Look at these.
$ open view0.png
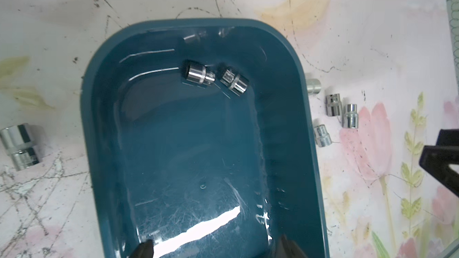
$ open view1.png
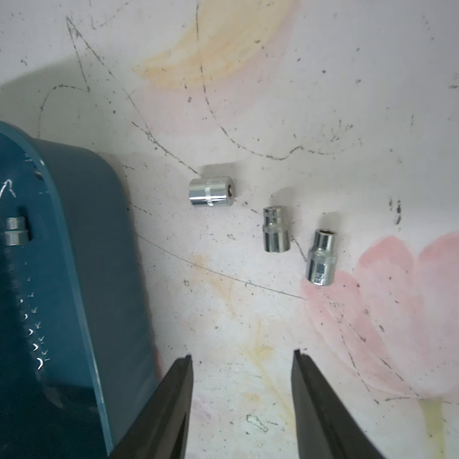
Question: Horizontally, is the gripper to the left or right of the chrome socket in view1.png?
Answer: right

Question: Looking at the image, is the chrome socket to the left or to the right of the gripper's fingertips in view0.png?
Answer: left

